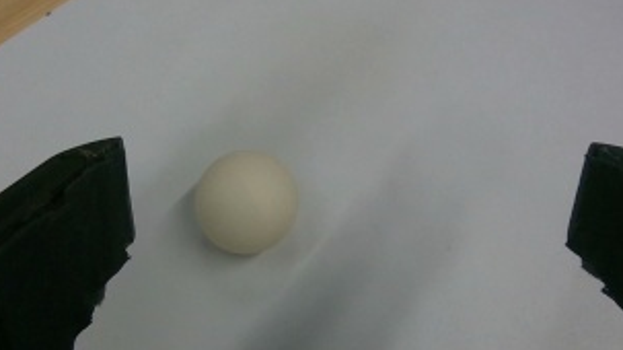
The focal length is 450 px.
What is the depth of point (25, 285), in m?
0.060
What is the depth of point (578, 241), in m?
0.085
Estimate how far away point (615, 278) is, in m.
0.077
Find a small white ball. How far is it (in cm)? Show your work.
Position in the image: (245, 198)
Edge pixels: (209, 238), (282, 166)
Span in the image = sqrt((282 - 209)**2 + (238 - 166)**2) = 103 px
Actual span ~ 3.8 cm
Depth = focal length * actual span / span in the image = 450 * 3.8 / 103 = 16.6 cm
